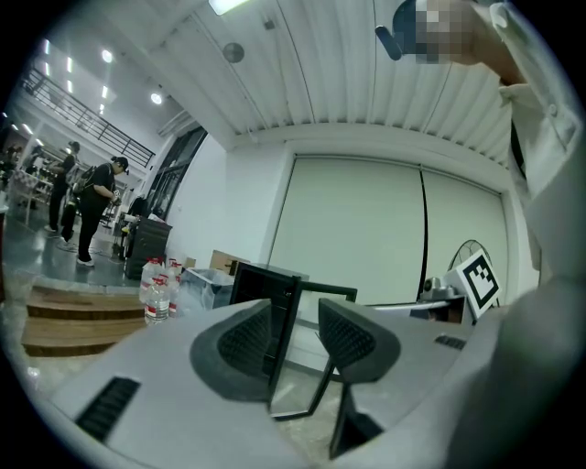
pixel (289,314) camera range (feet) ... 1.9
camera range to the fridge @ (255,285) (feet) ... 2.9
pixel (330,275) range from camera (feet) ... 4.5
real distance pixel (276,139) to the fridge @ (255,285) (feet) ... 6.4
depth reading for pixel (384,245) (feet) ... 4.3
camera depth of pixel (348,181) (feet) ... 5.2
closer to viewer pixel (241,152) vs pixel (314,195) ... pixel (314,195)
